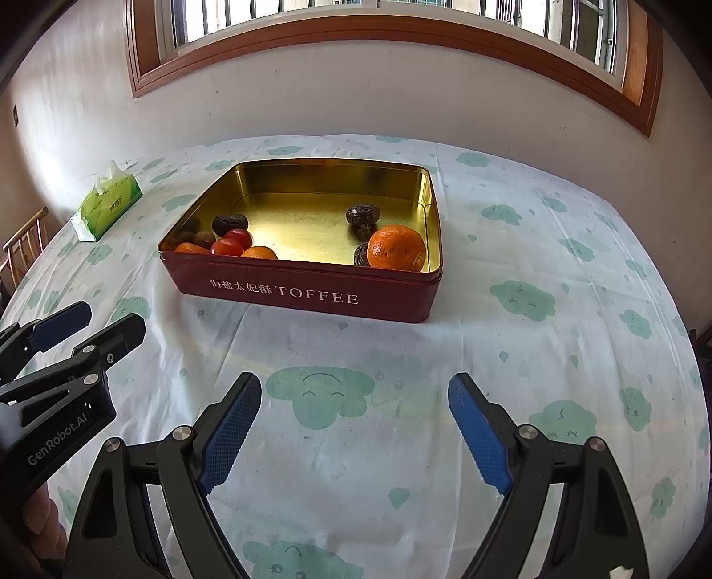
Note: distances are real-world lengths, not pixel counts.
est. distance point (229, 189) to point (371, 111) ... 43.0 cm.
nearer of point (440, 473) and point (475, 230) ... Point (440, 473).
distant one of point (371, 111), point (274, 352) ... Point (371, 111).
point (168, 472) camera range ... 4.9 cm.
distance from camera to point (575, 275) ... 24.1 cm.
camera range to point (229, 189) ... 29.1 cm.
